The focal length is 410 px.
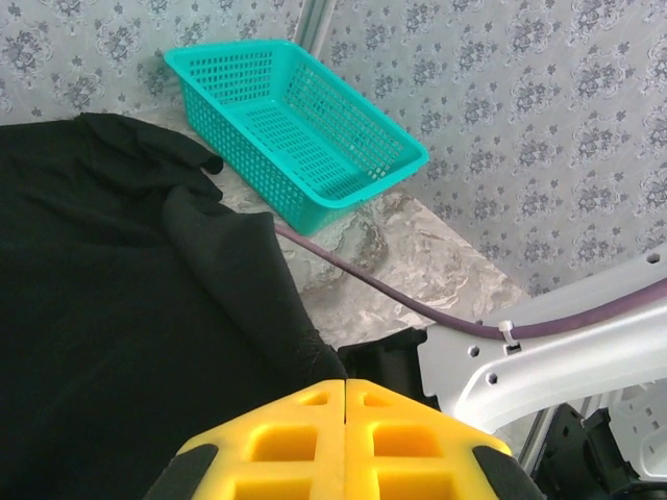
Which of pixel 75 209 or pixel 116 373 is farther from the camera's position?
pixel 75 209

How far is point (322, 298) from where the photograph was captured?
52.6 cm

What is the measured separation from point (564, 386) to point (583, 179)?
0.52 m

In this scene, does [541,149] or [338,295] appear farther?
[541,149]

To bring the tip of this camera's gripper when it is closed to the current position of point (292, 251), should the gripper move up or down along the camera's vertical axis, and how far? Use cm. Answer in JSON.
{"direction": "up", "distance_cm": 3.4}

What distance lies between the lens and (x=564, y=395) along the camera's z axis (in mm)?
219

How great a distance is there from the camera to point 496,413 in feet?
0.75

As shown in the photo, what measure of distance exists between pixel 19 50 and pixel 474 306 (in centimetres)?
67.5

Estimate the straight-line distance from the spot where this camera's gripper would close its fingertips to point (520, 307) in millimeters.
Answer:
171

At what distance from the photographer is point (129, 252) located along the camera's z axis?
42.6 cm

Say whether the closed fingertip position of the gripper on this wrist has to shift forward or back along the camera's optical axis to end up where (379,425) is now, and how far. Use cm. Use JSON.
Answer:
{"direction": "back", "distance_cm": 2.3}

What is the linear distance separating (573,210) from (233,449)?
0.71 m

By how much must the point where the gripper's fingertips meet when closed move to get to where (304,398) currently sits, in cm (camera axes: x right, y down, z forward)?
(-0.8, -0.6, -1.3)

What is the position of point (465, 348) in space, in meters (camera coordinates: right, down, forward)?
(0.074, 0.057, 0.237)

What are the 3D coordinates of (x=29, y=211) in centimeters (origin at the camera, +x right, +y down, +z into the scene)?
(-34.1, -4.3, 44.7)

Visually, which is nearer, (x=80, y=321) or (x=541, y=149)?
(x=80, y=321)

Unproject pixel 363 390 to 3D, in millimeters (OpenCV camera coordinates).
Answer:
(5, 28, 83)

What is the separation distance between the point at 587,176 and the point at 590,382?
511 millimetres

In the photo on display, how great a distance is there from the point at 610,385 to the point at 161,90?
0.70 m

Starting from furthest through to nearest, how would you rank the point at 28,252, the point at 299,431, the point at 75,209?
1. the point at 75,209
2. the point at 28,252
3. the point at 299,431

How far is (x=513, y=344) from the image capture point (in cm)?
22.1

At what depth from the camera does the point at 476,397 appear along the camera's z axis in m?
0.23

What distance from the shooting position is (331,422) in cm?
7.0

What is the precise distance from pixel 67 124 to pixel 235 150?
0.727 ft

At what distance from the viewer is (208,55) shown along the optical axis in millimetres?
620

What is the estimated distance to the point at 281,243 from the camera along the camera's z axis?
1.844 ft

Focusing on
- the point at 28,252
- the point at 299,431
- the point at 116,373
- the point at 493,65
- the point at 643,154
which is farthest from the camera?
the point at 493,65
